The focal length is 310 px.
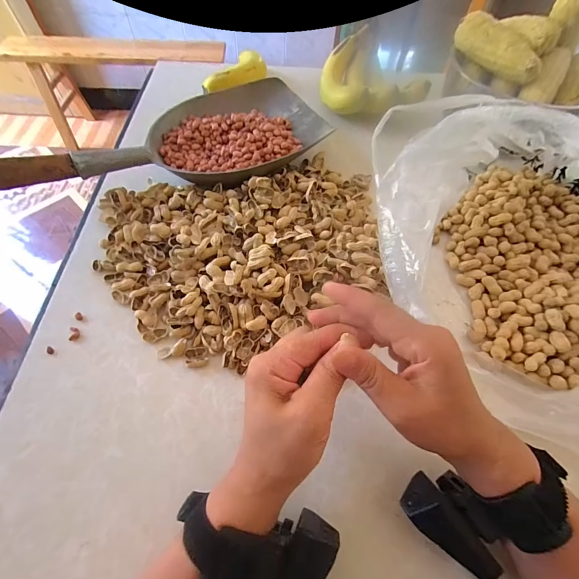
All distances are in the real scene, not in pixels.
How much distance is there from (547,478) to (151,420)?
11.83 inches

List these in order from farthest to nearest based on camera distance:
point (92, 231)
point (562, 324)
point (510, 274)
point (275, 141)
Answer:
point (275, 141), point (92, 231), point (510, 274), point (562, 324)

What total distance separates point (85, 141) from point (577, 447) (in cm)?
193.5

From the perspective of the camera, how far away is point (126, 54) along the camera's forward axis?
3.686 feet

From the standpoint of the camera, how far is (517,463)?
19.1cm

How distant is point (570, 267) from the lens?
35.5 centimetres

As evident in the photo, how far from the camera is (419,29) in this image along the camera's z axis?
3.176 feet

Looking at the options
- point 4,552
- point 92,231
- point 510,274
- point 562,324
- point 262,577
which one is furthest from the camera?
point 92,231

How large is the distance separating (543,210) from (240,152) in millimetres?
406

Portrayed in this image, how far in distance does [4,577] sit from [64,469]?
0.07 metres

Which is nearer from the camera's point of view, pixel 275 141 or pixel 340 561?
pixel 340 561

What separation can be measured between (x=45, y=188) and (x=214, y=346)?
1.48 metres

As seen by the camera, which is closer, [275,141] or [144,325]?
[144,325]

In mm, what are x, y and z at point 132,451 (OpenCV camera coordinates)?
(-136, 141, 267)

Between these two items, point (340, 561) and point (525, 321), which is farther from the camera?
point (525, 321)

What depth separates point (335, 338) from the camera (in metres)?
0.21

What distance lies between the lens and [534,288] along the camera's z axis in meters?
0.33

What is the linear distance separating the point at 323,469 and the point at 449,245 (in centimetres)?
29.7

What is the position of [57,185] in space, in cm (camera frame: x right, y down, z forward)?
(-100.6, -44.8, 132.7)

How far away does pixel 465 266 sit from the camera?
36.4 cm

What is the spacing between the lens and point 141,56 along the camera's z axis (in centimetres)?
114.5

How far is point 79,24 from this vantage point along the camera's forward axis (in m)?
1.20

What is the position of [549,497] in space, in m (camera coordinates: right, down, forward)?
(0.157, 0.126, 0.185)
